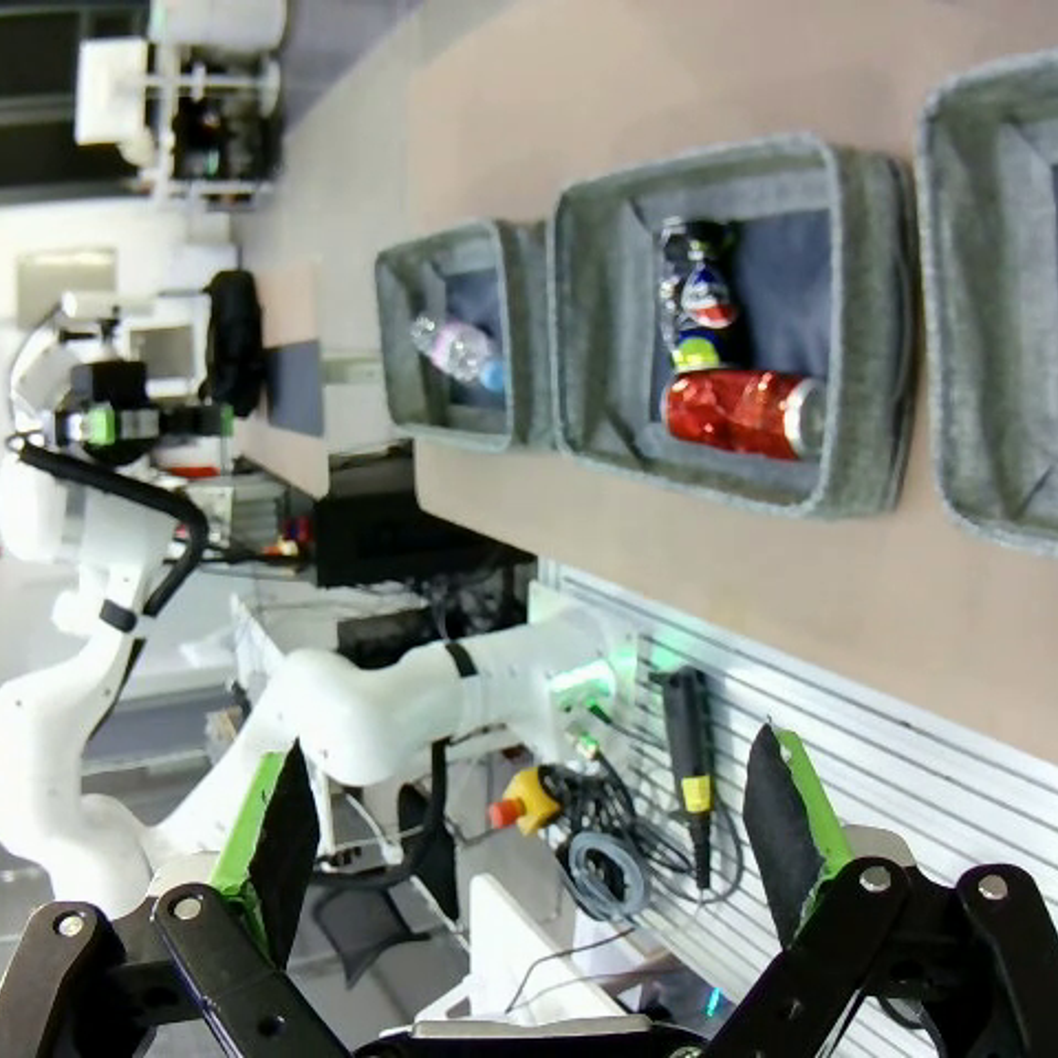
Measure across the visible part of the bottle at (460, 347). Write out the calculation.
Physical size ≈ 5.8 cm
Edge pixels: (451, 375), (468, 325)
Apparent size = sqrt((468 - 451)^2 + (375 - 325)^2) = 53 px
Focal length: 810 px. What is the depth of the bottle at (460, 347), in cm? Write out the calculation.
Depth = focal length * physical size / apparent size = 810 * 5.8 / 53 = 88.6 cm
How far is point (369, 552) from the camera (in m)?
2.003
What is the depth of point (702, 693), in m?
0.842
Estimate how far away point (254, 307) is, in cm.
227.5
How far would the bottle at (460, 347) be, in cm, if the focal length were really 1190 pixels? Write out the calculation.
Depth = focal length * physical size / apparent size = 1190 * 5.8 / 53 = 130.2 cm
